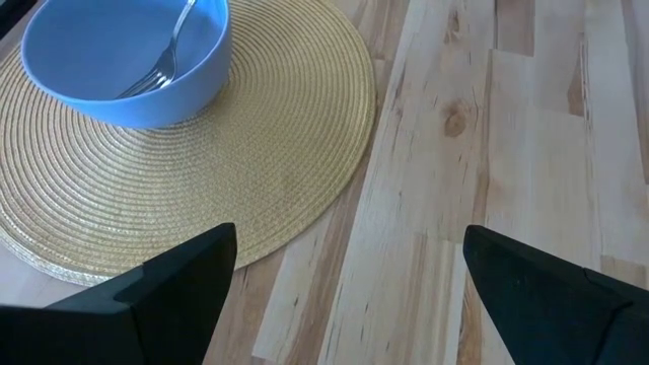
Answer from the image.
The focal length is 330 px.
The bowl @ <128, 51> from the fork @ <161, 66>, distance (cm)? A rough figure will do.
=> Around 3 cm
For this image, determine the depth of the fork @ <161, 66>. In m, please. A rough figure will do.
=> Around 0.30 m
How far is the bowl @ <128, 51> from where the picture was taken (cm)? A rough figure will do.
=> Around 30 cm
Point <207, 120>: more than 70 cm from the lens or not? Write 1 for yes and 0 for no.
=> 0
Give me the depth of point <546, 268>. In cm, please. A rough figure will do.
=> Around 7 cm
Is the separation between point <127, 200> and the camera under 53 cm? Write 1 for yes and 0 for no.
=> 1
